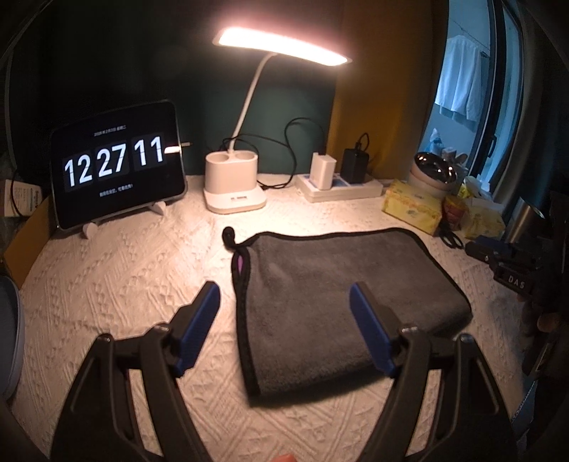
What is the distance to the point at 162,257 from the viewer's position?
249 millimetres

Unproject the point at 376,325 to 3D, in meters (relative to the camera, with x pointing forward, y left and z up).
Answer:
(0.076, -0.038, -0.039)

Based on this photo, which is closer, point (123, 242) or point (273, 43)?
point (273, 43)

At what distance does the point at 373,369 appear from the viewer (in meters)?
0.17

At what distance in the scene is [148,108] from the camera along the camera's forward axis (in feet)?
0.93

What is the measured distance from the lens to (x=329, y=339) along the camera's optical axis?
17.5 cm

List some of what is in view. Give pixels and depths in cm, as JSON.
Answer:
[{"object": "grey towel", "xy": [341, 284], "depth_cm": 23.9}, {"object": "white textured tablecloth", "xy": [124, 284], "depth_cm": 20.2}]

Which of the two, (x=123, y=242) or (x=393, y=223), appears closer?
(x=123, y=242)

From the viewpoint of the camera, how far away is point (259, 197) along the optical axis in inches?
14.83

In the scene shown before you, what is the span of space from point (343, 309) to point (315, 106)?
36.2 centimetres

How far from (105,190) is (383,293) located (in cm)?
43.3

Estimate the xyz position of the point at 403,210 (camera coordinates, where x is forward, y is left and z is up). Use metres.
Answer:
(0.372, -0.234, 0.037)

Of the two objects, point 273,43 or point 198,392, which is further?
point 273,43

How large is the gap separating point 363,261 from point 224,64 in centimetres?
38.9

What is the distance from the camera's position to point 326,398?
5.68 inches

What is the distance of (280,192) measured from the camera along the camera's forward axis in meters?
0.42

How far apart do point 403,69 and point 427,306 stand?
17.57 inches

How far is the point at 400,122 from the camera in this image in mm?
392
